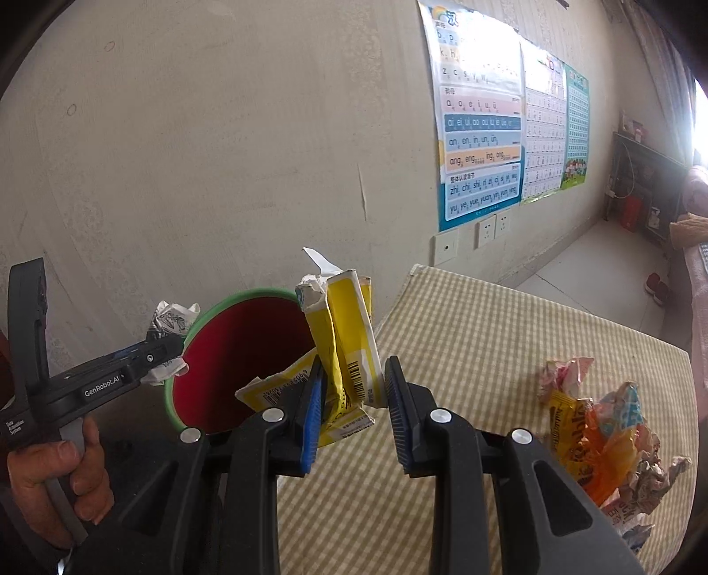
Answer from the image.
Please report the distance between the lens and point (380, 477).
A. 17.1 inches B. 8.2 inches
Answer: B. 8.2 inches
How far does point (342, 180) lie from the point of view of this shot?
A. 10.4 inches B. 6.1 inches C. 17.8 inches
Answer: C. 17.8 inches
Which object lies further away from the lens, point (160, 314) or point (326, 439)?
A. point (160, 314) B. point (326, 439)
Answer: A. point (160, 314)
I'd like the distance from the camera to point (520, 237).
A. 18.8 inches B. 33.7 inches
Answer: B. 33.7 inches
Checking: how far is point (286, 492) from my camera right now?
A. 2.6 inches B. 8.0 inches C. 4.6 inches
Answer: B. 8.0 inches
